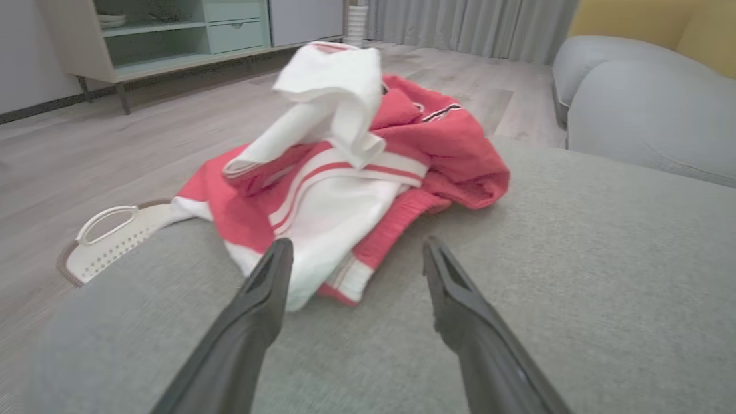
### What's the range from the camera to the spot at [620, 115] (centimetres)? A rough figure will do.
Its depth is about 75 cm.

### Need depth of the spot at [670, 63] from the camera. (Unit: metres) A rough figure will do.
1.20 m, roughly.

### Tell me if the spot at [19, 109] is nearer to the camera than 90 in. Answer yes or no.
yes

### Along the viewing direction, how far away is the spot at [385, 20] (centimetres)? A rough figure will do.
Roughly 359 cm.

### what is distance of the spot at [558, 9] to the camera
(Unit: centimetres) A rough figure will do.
292 cm or so.

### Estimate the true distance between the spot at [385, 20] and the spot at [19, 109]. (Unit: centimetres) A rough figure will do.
About 326 cm apart.

